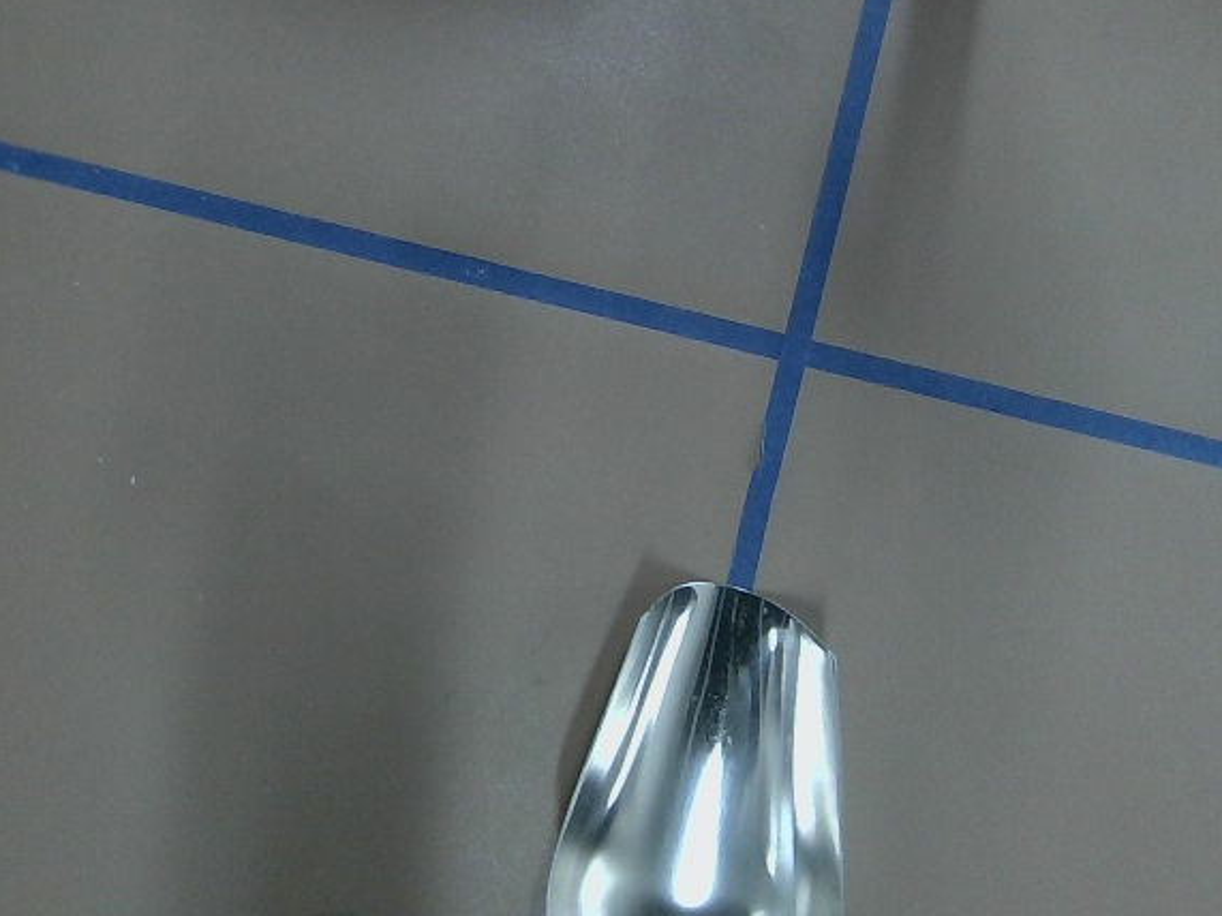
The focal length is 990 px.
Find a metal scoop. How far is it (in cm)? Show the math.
Position in the image: (700, 814)
Edge pixels: (591, 749), (837, 749)
Apparent span = 837 - 591 = 246 px
Physical span ≈ 8.5 cm
Depth = focal length · physical span / apparent span = 990 · 8.5 / 246 = 34.2 cm
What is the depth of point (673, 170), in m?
0.36
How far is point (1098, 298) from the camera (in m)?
0.37
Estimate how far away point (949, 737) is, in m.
0.36
